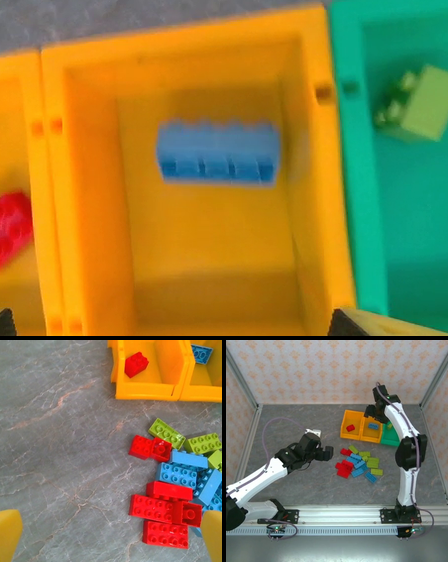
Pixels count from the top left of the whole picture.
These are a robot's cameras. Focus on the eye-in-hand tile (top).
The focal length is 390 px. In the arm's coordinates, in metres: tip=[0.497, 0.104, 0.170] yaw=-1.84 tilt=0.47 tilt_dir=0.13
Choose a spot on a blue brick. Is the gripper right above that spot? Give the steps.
Blue brick: at (217, 151)
Going straight down, the gripper lands at: (217, 234)
Gap right in the image ≈ 0.003 m
Gap up in the image ≈ 0.049 m
Image right, in the arm's axes = (cos(yaw), sin(yaw)) = (cos(-1.84), sin(-1.84)) = (-0.266, -0.964)
Image up, in the arm's axes = (-sin(yaw), cos(yaw)) = (0.964, -0.266)
Move = gap right · image right + gap up · image up = 0.003 · (-0.266, -0.964) + 0.049 · (0.964, -0.266) = (0.046, -0.016) m
Goal = tip + move = (0.497, 0.104) + (0.046, -0.016) = (0.543, 0.088) m
Length of the move = √(0.046² + (-0.016)²) = 0.049 m
Lined up (within 0.02 m)? 0.049 ≥ 0.02, so no
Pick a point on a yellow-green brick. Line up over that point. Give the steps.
Yellow-green brick: at (421, 103)
Going straight down, the gripper lands at: (217, 234)
Gap right in the image ≈ 0.101 m
Gap up in the image ≈ 0.070 m
Image right, in the arm's axes = (cos(yaw), sin(yaw)) = (cos(-1.84), sin(-1.84)) = (-0.266, -0.964)
Image up, in the arm's axes = (-sin(yaw), cos(yaw)) = (0.964, -0.266)
Move = gap right · image right + gap up · image up = 0.101 · (-0.266, -0.964) + 0.070 · (0.964, -0.266) = (0.041, -0.116) m
Goal = tip + move = (0.497, 0.104) + (0.041, -0.116) = (0.538, -0.012) m
Length of the move = √(0.041² + (-0.116)²) = 0.123 m
Lined up before moving (within 0.02 m)? 0.123 ≥ 0.02, so no
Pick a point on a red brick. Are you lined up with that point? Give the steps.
Red brick: at (0, 228)
Going straight down, the gripper lands at: (217, 234)
Gap right in the image ≈ -0.129 m
Gap up in the image ≈ 0.005 m
Image right, in the arm's axes = (cos(yaw), sin(yaw)) = (cos(-1.84), sin(-1.84)) = (-0.266, -0.964)
Image up, in the arm's axes = (-sin(yaw), cos(yaw)) = (0.964, -0.266)
Move = gap right · image right + gap up · image up = -0.129 · (-0.266, -0.964) + 0.005 · (0.964, -0.266) = (0.039, 0.123) m
Goal = tip + move = (0.497, 0.104) + (0.039, 0.123) = (0.536, 0.227) m
Length of the move = √(0.039² + 0.123²) = 0.129 m
Lined up (within 0.02 m)? 0.129 ≥ 0.02, so no
